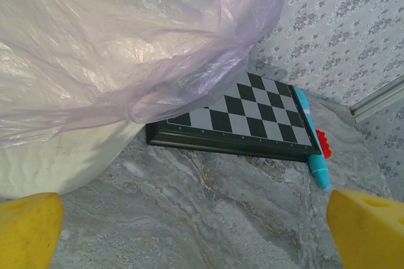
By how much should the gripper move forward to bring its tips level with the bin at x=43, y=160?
roughly 3.6 in
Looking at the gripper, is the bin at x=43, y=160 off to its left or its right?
left
